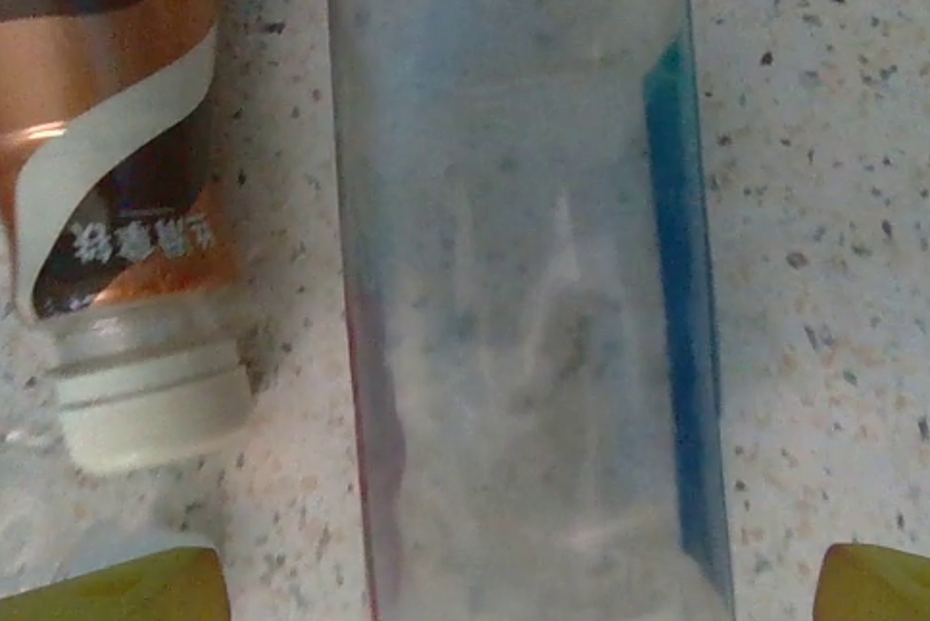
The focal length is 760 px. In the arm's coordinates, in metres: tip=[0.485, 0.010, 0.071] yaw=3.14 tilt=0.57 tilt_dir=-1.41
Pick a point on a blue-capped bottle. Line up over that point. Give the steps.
Blue-capped bottle: pixel (535, 320)
Where the gripper would land: (525, 571)
Gap right in the image ≈ 0.002 m
Gap up in the image ≈ 0.033 m
Image right, in the arm's axes = (cos(yaw), sin(yaw)) = (cos(3.14), sin(3.14)) = (-1.000, 0.002)
Image up, in the arm's axes = (-sin(yaw), cos(yaw)) = (-0.002, -1.000)
Move = gap right × image right + gap up × image up = 0.002 × (-1.000, 0.002) + 0.033 × (-0.002, -1.000) = (-0.002, -0.033) m
New position = tip + move = (0.485, 0.010) + (-0.002, -0.033) = (0.483, -0.023) m
Distance to move = √((-0.002)² + (-0.033)²) = 0.033 m
Lined up before moving (within 0.02 m)? 0.033 ≥ 0.02, so no
